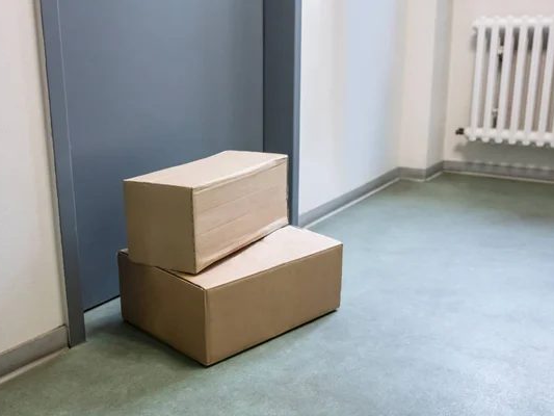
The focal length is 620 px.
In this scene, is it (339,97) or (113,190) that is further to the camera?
(339,97)

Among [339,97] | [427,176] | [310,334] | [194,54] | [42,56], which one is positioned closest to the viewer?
[42,56]

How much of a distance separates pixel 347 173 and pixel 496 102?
1.04m

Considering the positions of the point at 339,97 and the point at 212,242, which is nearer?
the point at 212,242

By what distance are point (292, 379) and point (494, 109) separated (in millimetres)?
2374

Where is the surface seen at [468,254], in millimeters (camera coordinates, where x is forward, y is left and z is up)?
(2336, -710, -172)

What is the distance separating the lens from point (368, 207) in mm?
2916

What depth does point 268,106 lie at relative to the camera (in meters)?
2.40

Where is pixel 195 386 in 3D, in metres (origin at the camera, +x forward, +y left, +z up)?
(1.45, 0.19, -0.42)

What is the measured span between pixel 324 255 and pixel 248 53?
920mm

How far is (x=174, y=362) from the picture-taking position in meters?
1.56

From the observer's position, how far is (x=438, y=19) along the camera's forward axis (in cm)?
326

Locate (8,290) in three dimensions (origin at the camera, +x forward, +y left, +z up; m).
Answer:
(1.45, 0.63, -0.19)

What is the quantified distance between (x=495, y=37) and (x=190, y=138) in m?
1.92

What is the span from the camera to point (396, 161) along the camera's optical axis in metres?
3.47

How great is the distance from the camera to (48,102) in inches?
57.4

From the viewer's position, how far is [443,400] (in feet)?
4.62

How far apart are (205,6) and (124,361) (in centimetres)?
117

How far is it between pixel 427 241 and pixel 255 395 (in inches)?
49.8

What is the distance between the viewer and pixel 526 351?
1.64m

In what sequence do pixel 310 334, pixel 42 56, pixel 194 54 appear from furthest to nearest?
1. pixel 194 54
2. pixel 310 334
3. pixel 42 56

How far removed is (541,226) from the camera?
8.72 ft

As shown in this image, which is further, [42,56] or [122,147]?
[122,147]
